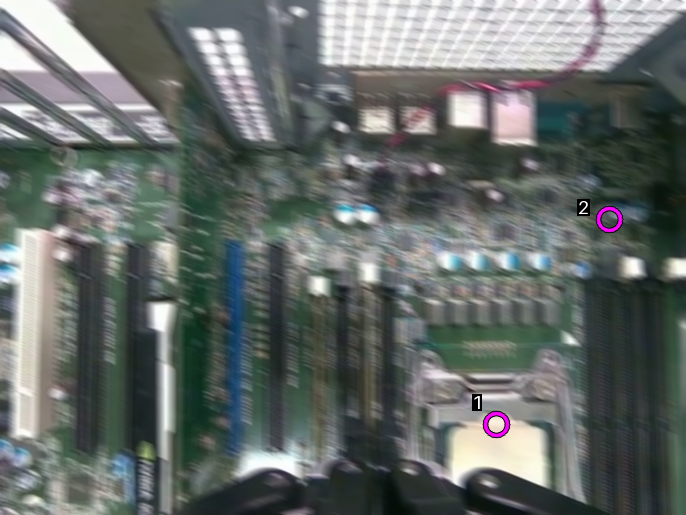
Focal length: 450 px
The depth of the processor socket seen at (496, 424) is 0.19 m.
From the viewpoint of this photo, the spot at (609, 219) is 0.20 m away.
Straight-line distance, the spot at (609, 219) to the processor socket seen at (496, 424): 0.11 m.
